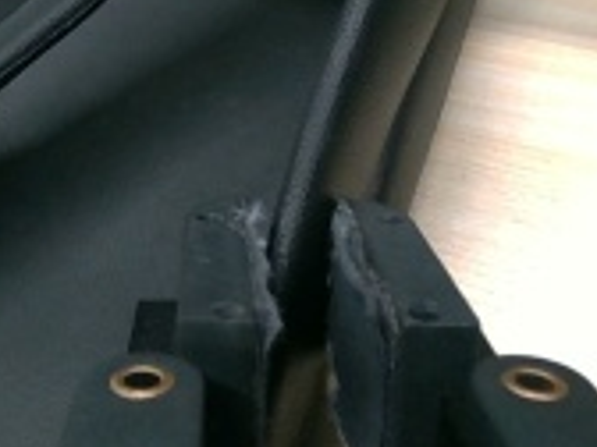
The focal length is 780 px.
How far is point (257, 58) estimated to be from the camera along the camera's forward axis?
0.175 metres

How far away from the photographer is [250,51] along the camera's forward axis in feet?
0.581

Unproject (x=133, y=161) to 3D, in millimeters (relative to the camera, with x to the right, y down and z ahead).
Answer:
(-35, -13, 160)

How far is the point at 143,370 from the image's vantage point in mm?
68

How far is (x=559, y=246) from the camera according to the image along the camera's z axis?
0.489 ft

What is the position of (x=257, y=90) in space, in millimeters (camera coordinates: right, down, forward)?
(-9, -29, 169)

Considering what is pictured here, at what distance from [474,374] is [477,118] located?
10.9cm

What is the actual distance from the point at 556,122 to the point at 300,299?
0.323 ft

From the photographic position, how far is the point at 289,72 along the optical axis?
17.2 centimetres

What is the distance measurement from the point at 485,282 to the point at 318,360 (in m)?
0.062

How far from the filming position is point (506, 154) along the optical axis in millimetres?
164

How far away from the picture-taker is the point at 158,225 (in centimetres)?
14.7

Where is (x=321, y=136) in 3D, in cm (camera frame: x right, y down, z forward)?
(0.3, -1.1, 9.5)

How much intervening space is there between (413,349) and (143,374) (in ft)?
0.080

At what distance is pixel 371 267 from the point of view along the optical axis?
0.267ft

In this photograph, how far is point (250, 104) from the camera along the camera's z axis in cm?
16.7

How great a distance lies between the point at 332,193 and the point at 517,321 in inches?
2.41

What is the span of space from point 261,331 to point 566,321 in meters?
0.083

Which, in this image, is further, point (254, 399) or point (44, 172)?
point (44, 172)

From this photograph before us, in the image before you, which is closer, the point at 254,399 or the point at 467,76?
the point at 254,399
